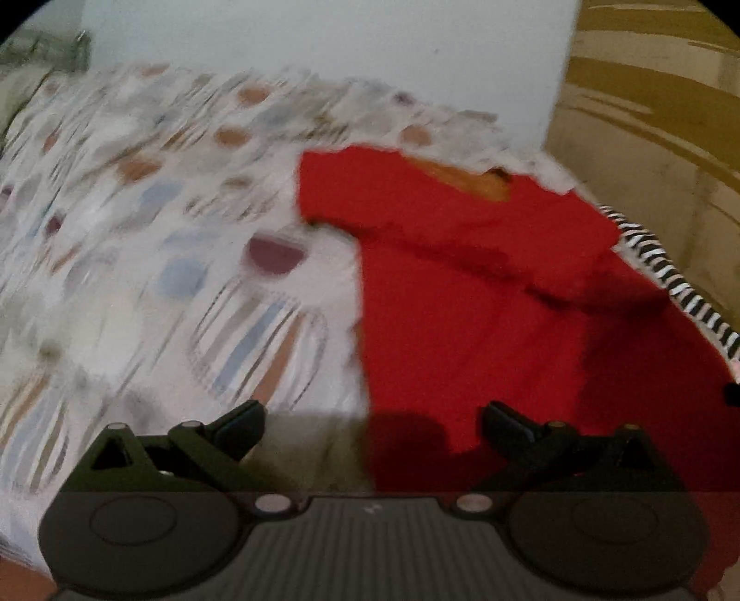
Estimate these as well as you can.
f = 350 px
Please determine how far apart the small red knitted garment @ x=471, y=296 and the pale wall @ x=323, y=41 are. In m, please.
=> 1.409 meters
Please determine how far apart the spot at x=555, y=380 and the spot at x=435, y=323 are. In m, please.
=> 0.083 meters
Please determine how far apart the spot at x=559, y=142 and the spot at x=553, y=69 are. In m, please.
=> 0.376 meters
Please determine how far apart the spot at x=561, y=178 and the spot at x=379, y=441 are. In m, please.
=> 0.683 meters
